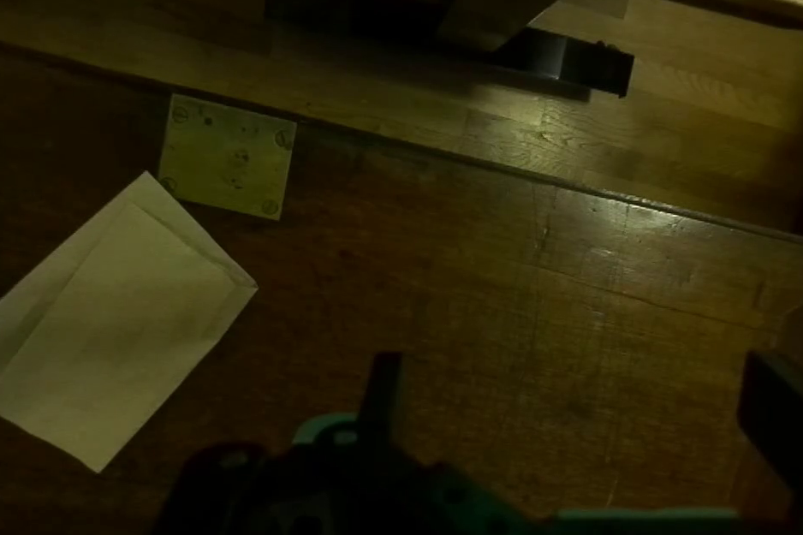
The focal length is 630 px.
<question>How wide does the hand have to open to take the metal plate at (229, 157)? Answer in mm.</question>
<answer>81 mm</answer>
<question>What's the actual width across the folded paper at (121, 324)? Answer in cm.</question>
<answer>11.9 cm</answer>
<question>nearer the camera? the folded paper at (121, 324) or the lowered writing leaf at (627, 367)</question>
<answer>the folded paper</answer>
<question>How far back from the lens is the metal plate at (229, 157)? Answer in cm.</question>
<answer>41.8 cm</answer>
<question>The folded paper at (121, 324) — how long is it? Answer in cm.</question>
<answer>18.6 cm</answer>
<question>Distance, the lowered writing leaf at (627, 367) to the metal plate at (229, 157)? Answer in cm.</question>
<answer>33.1 cm</answer>
